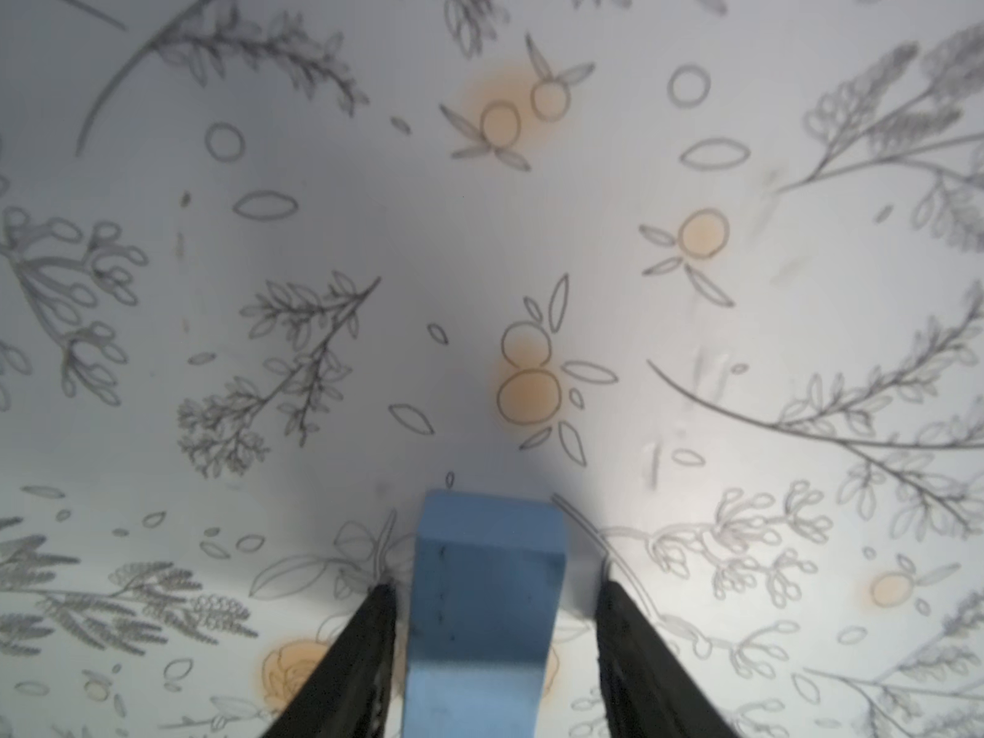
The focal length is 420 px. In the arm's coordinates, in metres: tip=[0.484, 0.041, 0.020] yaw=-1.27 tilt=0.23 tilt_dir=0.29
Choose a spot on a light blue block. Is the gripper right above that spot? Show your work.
Light blue block: at (490, 549)
Where the gripper would land: (490, 601)
Offset right in the picture ≈ 0.000 m
Offset up in the picture ≈ 0.022 m
Picture right, in the arm's axes = (cos(yaw), sin(yaw)) = (cos(-1.27), sin(-1.27)) = (0.296, -0.955)
Picture up, in the arm's axes = (-sin(yaw), cos(yaw)) = (0.955, 0.296)
Move = offset right × picture right + offset up × picture up = 0.000 × (0.296, -0.955) + 0.022 × (0.955, 0.296) = (0.021, 0.007) m
Target = tip + move = (0.484, 0.041) + (0.021, 0.007) = (0.505, 0.048) m
Distance to move = √(0.021² + 0.007²) = 0.022 m
Lined up (within 0.02 m)? 0.022 ≥ 0.02, so no
